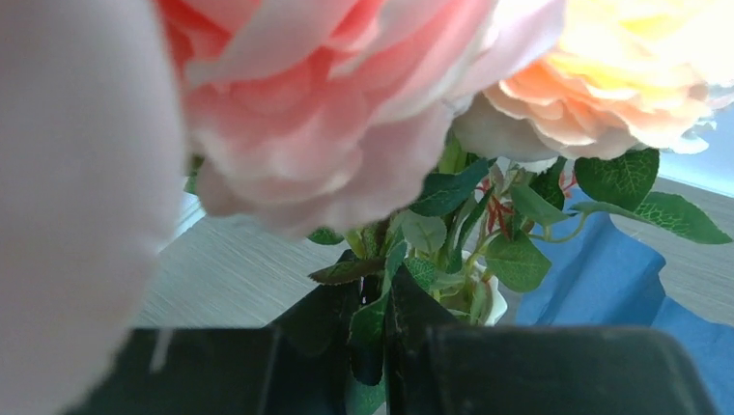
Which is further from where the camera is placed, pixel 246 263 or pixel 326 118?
pixel 246 263

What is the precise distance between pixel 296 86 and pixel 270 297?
1.625 feet

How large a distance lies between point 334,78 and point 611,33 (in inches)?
1.98

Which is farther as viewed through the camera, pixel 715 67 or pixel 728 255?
pixel 728 255

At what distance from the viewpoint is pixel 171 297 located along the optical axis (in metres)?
0.541

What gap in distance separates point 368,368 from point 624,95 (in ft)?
0.263

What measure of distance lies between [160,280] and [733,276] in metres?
0.723

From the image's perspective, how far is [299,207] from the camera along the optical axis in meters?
0.065

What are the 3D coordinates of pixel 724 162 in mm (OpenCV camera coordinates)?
(511, -64, 577)

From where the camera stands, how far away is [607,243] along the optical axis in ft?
1.232

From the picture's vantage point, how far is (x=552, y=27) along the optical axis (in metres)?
0.066

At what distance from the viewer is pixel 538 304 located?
1.121ft

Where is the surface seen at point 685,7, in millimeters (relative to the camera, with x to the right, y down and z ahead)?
(56, -35, 71)

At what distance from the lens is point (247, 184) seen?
0.204 ft

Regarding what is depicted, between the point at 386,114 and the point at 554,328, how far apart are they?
0.038m

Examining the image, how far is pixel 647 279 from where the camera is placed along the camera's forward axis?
1.337ft

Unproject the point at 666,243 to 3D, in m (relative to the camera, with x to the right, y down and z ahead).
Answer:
(0.390, 0.047, 0.528)

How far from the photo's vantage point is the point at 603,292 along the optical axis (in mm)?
368

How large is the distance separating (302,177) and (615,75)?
0.196ft

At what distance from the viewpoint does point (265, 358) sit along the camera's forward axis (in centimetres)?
4.0

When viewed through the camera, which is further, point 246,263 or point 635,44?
point 246,263
